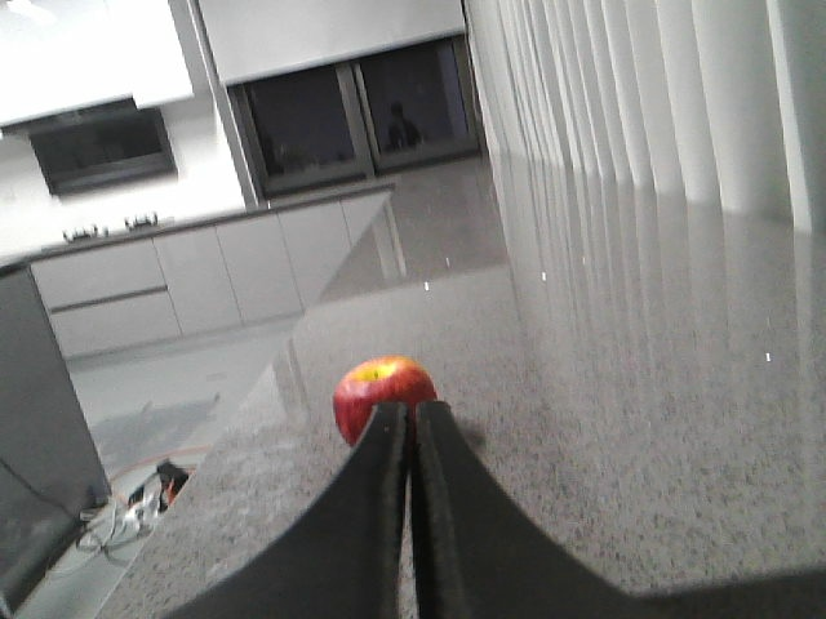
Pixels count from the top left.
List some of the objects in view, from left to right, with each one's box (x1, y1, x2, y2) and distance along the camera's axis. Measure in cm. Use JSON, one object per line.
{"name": "red apple", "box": [333, 356, 438, 446], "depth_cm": 42.4}
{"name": "white curtain", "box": [466, 0, 826, 231], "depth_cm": 88.4}

